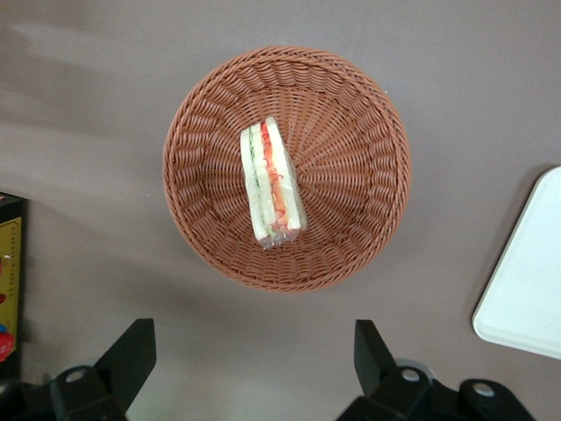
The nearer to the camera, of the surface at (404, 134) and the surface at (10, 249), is the surface at (404, 134).
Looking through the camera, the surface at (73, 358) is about 555mm away.
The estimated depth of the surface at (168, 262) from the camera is 500mm.
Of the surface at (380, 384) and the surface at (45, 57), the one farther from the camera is the surface at (45, 57).
